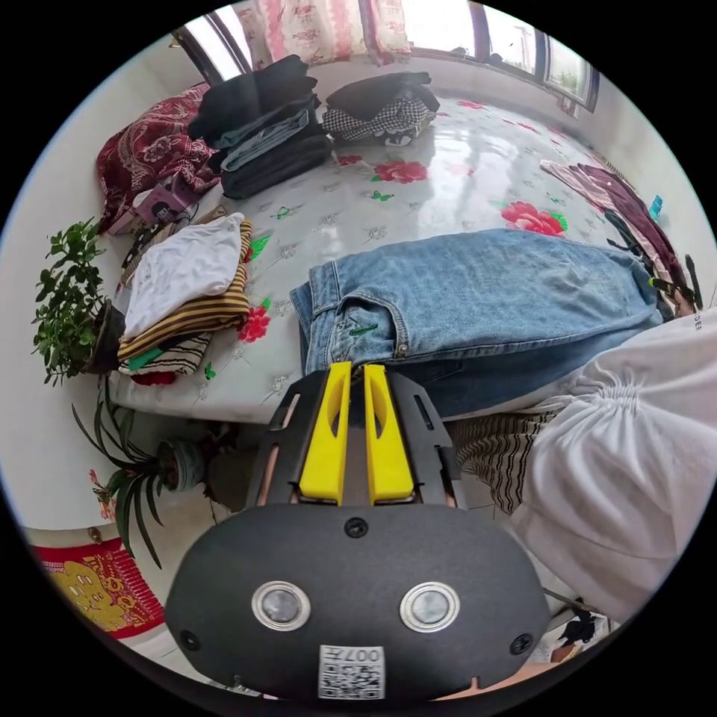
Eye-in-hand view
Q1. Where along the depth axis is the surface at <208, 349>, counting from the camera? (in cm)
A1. 36.7 centimeters.

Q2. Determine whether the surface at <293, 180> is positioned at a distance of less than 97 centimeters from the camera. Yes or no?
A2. Yes.

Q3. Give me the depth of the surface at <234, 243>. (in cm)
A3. 34.8 centimeters or so.

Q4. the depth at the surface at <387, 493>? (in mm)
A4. 61 millimeters, roughly.

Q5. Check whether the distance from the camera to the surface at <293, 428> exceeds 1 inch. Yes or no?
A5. Yes.

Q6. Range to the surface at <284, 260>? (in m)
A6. Somewhere near 0.384 meters.

